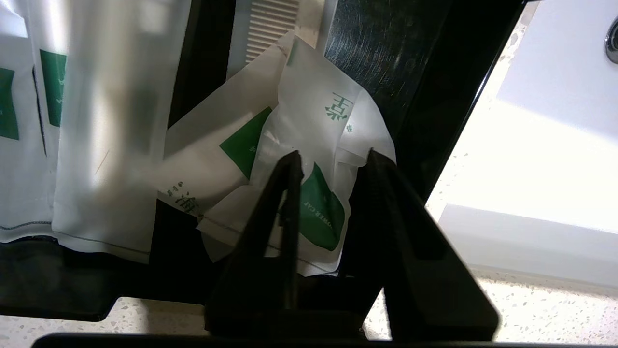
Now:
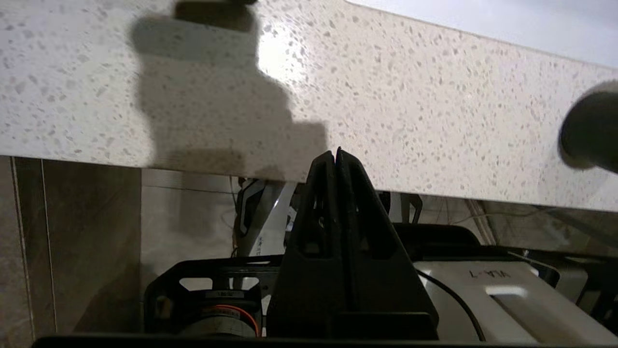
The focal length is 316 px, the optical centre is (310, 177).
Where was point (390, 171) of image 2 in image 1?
out of view
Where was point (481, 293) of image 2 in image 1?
out of view
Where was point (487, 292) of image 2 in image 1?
out of view
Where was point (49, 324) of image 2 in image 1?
out of view
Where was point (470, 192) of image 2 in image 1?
out of view
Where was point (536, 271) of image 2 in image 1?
out of view
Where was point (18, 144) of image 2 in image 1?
out of view
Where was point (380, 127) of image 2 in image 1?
out of view
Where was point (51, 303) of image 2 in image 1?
out of view
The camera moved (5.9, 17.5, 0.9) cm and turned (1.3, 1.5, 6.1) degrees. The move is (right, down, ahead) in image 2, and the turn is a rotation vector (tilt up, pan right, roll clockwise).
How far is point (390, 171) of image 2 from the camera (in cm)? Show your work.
In image 1: out of view, so can't triangulate
Depth ≈ 25.4 cm
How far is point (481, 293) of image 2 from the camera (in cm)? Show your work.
In image 1: out of view, so can't triangulate
Depth ≈ 37.1 cm
